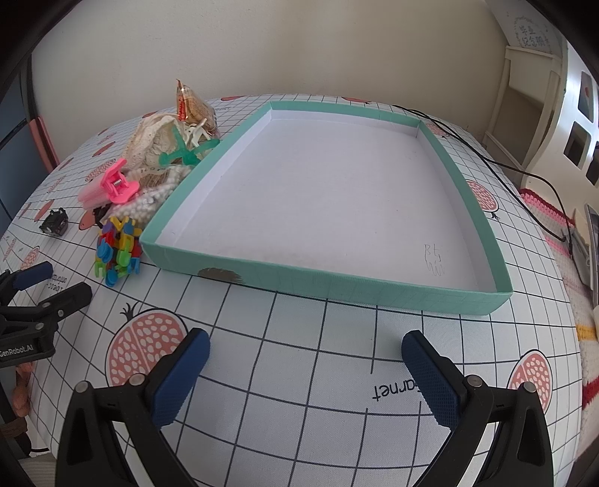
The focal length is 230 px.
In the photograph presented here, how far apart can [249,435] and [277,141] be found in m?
0.275

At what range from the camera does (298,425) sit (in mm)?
87

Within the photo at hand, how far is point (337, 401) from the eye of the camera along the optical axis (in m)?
0.094

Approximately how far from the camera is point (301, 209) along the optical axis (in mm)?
168

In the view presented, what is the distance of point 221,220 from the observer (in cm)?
16.3

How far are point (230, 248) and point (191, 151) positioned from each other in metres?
0.129

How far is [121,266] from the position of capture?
123 millimetres

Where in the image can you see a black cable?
(523, 175)

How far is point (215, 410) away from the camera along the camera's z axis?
0.294 feet

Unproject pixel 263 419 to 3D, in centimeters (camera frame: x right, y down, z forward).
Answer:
(-1.9, 7.2, 8.9)

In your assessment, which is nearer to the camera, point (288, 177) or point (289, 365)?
point (289, 365)

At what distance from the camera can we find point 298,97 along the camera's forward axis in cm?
39.7

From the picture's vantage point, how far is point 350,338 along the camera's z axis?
0.371 ft

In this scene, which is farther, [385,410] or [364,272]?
[364,272]

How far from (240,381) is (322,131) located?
28.3cm

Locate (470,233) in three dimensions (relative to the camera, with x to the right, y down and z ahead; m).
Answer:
(0.130, -0.024, 0.145)

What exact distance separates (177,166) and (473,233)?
0.252 meters

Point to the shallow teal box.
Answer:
[330,288]

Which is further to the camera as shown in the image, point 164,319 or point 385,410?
point 164,319
